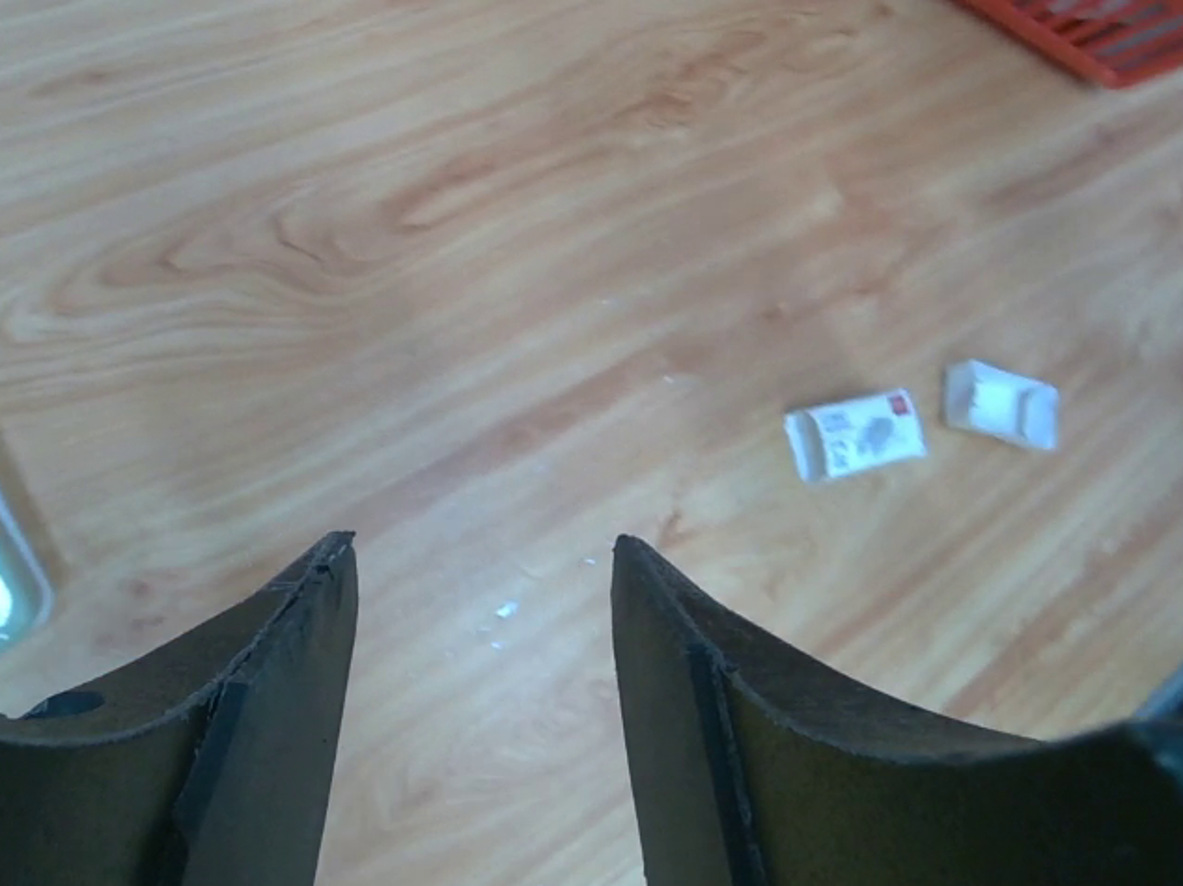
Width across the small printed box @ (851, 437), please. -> About 0.029 m.
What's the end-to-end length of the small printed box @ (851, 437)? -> I'd put the small printed box @ (851, 437) at 0.057 m.
